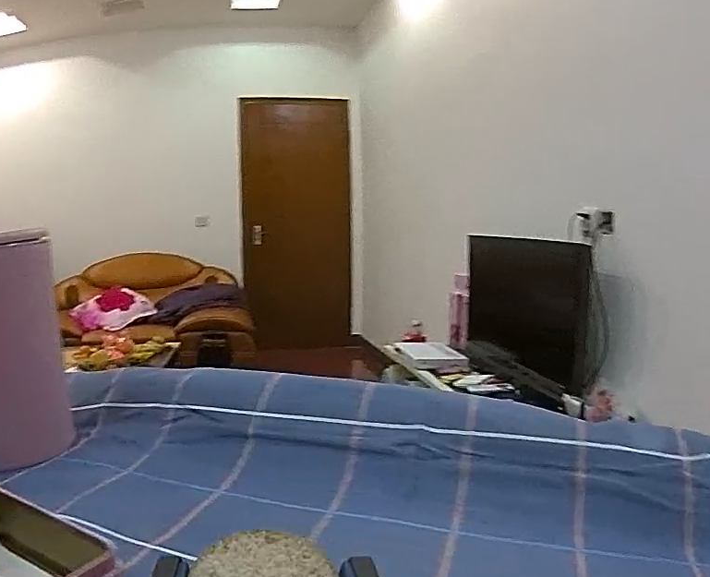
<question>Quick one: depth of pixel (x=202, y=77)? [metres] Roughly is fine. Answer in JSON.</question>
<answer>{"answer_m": 4.3}</answer>
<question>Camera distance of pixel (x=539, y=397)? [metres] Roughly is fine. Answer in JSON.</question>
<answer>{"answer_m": 1.7}</answer>
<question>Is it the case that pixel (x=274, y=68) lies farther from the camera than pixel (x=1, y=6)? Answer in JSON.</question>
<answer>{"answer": true}</answer>
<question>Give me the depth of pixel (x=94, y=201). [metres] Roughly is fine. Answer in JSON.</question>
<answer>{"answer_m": 4.1}</answer>
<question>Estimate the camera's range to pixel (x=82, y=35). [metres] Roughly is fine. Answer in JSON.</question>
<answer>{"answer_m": 4.0}</answer>
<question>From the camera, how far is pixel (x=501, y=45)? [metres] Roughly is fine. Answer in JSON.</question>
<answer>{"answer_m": 2.2}</answer>
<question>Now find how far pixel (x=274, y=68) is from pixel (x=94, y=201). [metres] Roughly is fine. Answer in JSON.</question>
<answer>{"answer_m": 1.8}</answer>
